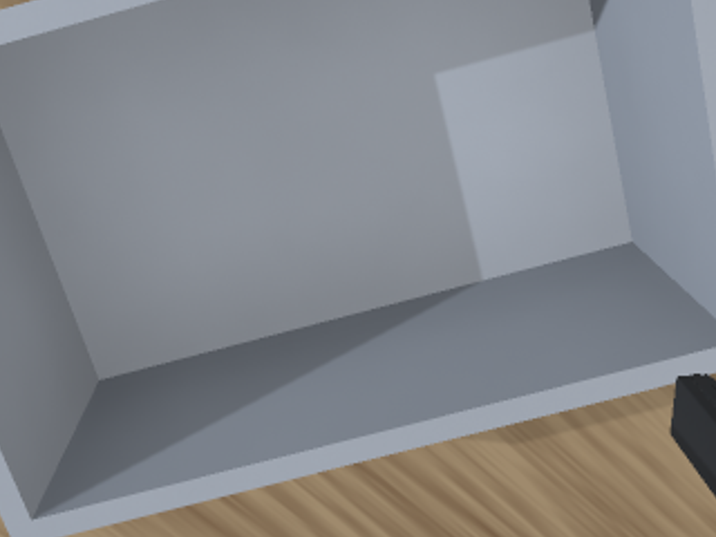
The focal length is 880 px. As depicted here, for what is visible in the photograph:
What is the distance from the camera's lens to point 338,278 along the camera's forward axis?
0.859 feet

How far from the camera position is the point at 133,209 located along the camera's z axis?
25.1 centimetres

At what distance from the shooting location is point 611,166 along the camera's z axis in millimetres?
254

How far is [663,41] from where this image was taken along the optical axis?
0.630 feet

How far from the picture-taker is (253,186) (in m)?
0.251

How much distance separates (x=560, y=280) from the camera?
251 mm

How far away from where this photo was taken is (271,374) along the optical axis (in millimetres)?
243
